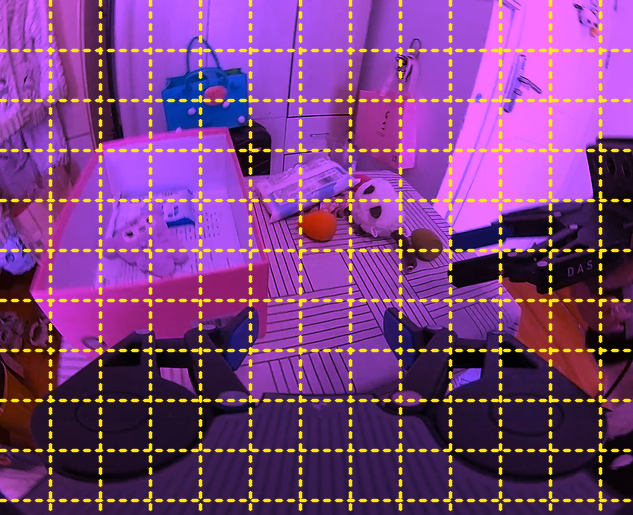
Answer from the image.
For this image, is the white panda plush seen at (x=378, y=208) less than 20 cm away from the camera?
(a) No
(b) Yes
a

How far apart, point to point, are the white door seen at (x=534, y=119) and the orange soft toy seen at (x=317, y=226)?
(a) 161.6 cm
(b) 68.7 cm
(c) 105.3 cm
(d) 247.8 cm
c

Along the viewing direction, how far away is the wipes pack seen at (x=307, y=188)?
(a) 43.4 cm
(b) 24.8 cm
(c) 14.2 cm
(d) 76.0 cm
a

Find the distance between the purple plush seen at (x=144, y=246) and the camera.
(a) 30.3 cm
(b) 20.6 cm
a

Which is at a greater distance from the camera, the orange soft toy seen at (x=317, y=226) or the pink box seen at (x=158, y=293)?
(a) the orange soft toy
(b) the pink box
a

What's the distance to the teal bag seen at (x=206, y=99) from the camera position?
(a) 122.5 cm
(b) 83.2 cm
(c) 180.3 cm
b

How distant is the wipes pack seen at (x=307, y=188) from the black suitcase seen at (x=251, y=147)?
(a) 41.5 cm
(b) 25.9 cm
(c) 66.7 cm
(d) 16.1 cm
c

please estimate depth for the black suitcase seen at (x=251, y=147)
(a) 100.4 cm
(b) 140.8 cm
a

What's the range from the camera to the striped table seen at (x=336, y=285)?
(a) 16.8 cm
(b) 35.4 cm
b

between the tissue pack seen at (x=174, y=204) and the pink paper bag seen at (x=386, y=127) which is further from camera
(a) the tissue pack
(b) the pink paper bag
b

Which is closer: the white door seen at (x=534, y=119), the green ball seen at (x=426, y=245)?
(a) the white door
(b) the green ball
b

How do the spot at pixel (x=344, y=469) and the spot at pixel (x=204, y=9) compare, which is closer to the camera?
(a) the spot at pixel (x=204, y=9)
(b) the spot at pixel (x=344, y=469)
b

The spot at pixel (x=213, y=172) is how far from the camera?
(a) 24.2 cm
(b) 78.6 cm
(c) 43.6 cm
c

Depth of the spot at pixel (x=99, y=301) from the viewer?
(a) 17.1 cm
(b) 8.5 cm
a

